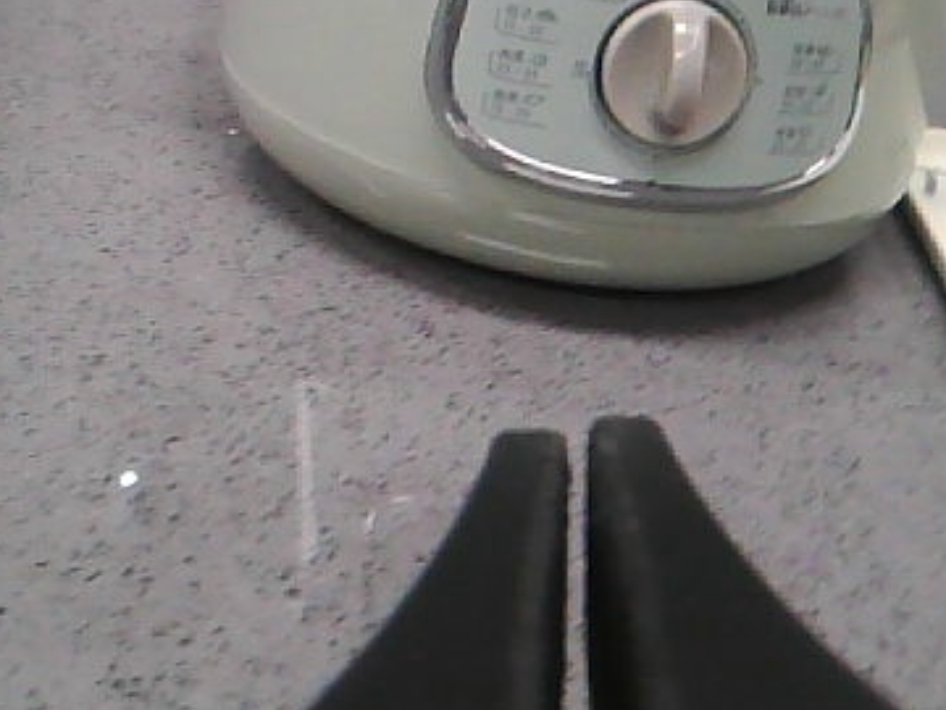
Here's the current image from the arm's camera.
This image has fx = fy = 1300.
remaining stroke from the fingertips to the pot at pixel <582, 17>:
226 millimetres
the pot at pixel <582, 17> lateral offset from jaws:
right 8 millimetres
